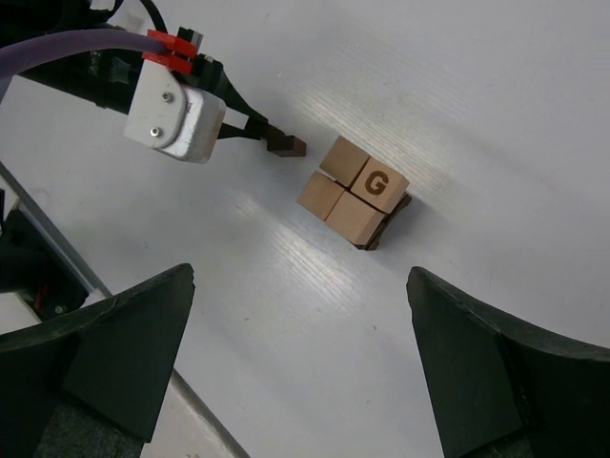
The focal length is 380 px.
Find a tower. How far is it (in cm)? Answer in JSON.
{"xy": [355, 191], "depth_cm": 28.2}
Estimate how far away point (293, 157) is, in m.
0.386
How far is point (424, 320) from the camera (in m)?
0.126
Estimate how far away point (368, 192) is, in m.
0.277
